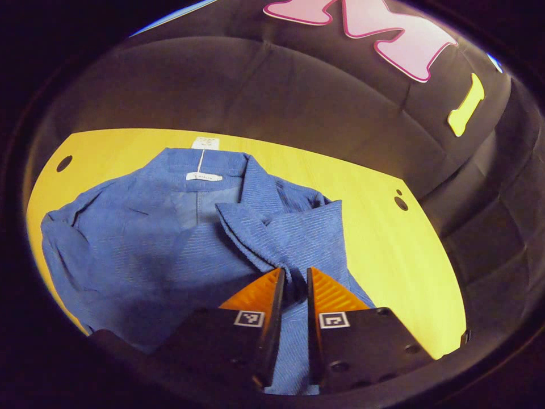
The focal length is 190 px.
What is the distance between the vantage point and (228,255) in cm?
18.6

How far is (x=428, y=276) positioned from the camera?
0.805ft

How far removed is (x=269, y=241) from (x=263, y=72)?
0.939 ft

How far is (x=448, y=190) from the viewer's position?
43.6cm

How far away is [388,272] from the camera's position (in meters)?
0.241

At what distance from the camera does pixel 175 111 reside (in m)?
0.260

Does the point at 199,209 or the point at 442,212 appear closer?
the point at 199,209

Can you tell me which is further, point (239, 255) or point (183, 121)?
point (183, 121)

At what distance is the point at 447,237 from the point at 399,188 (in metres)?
0.375

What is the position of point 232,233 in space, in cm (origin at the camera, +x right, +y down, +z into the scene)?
(-4.0, 3.2, 17.4)

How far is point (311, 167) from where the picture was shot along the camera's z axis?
37.1 cm

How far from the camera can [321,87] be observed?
24.9cm

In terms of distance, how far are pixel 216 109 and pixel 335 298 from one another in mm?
347

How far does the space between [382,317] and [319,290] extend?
5.2 cm

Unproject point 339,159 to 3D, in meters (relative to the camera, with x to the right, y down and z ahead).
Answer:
(0.165, -0.130, 0.420)

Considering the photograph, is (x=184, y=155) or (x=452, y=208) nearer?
(x=184, y=155)

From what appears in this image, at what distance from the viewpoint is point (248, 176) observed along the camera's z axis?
24.8 cm
